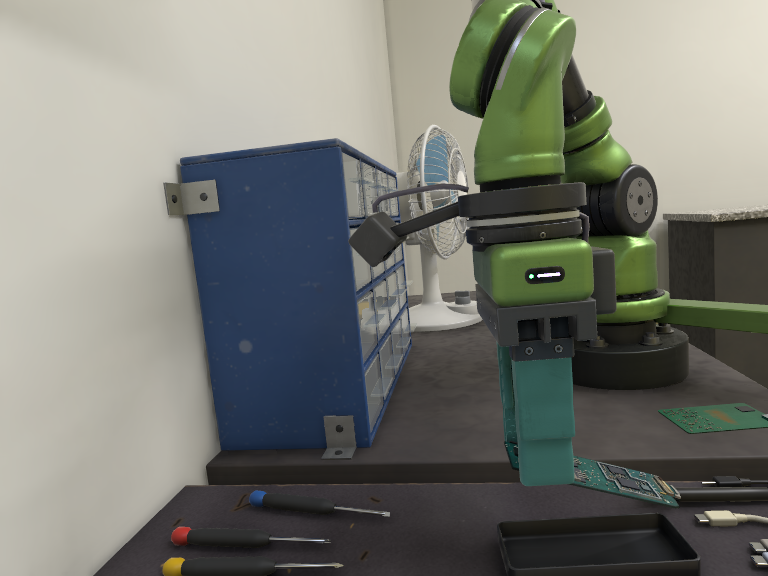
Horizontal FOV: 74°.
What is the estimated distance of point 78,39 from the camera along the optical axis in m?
0.380

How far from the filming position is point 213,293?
0.509 m

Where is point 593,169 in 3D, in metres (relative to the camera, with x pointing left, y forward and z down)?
(-0.242, 0.592, -0.137)

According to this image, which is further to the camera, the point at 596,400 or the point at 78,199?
the point at 596,400

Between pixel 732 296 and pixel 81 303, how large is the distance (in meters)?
1.845

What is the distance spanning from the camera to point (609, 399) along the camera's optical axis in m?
0.571

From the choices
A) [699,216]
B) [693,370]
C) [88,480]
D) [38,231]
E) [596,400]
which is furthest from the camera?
[699,216]

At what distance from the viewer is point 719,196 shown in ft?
6.649

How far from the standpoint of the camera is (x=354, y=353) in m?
0.495

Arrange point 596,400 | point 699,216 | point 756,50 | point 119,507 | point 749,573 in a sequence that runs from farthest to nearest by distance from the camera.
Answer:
point 756,50 → point 699,216 → point 596,400 → point 119,507 → point 749,573

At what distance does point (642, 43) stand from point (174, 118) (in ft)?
6.810

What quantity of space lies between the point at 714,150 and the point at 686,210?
9.72 inches

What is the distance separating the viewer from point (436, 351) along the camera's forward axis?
0.844m

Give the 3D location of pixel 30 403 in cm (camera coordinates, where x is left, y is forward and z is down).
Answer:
(21.9, 31.7, 7.1)

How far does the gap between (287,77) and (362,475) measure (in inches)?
25.73

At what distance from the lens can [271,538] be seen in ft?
1.188

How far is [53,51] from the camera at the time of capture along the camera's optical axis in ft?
1.167

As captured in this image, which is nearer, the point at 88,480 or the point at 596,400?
the point at 88,480

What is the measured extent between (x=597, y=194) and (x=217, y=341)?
1.518 feet

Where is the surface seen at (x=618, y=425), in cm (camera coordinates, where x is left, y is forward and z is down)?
(-23.1, 50.4, 13.5)

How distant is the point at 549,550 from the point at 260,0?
0.780 m

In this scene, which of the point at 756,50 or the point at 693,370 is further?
the point at 756,50

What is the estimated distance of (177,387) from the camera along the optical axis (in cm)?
47.3
